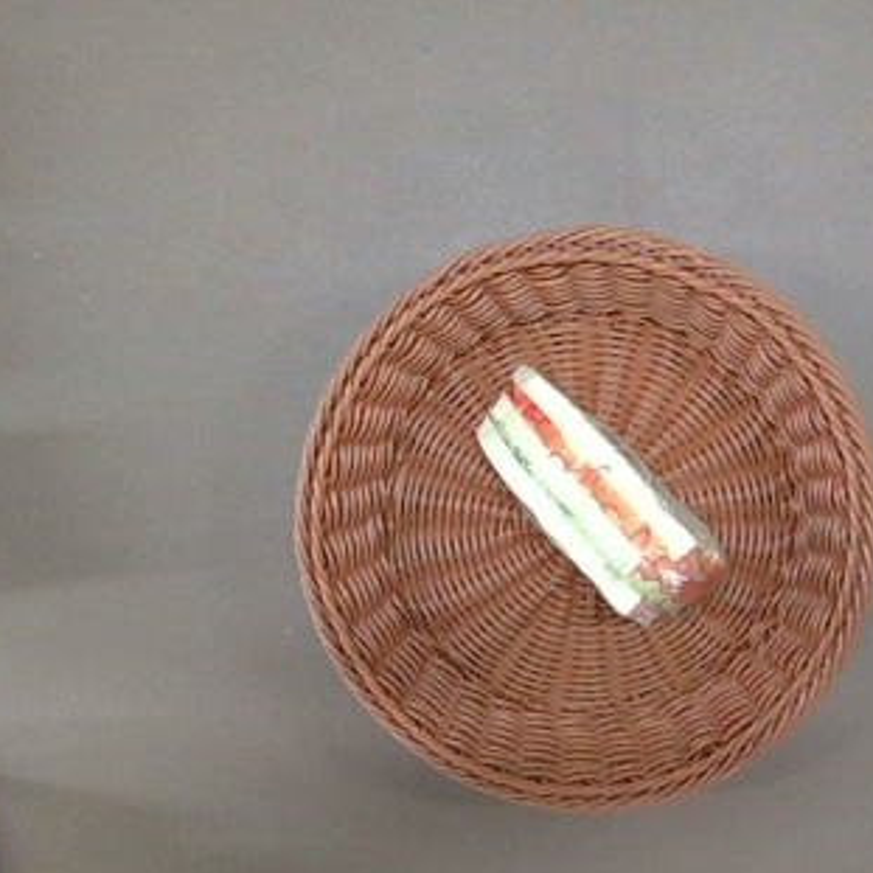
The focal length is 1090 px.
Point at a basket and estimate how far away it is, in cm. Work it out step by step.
Pixel: (461, 624)
Opposite edges: (384, 314), (793, 723)
Apparent span = √((793 - 384)² + (723 - 314)²) = 578 px
Real span ≈ 28.9 cm
Distance = focal length · real span / apparent span = 1090 · 28.9 / 578 = 54.5 cm
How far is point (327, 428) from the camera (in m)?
0.535
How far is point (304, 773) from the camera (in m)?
0.628
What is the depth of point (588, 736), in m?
0.595
